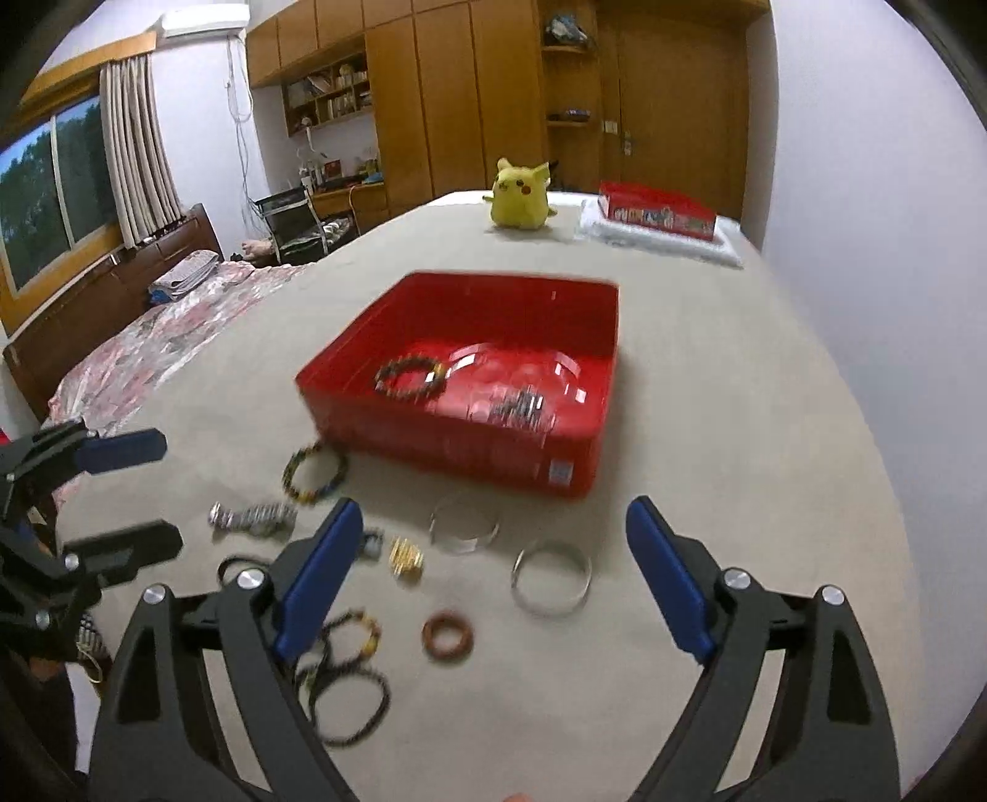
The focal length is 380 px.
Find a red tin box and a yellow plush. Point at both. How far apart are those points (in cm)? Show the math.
Red tin box: pixel (505, 335), depth ≈ 43.1 cm
Yellow plush: pixel (519, 198), depth ≈ 69.5 cm
Difference in the image plane ≈ 34.4 cm
Depth difference = 69.5 - 43.1 = 26.4 cm
Distance = sqrt(difference in the image plane^2 + depth difference^2) = sqrt(34.4^2 + 26.4^2) = 43.4 cm
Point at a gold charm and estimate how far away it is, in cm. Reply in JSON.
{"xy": [406, 555], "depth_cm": 23.0}
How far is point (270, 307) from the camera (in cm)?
58.5
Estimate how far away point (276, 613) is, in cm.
6.2
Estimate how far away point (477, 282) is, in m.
0.423
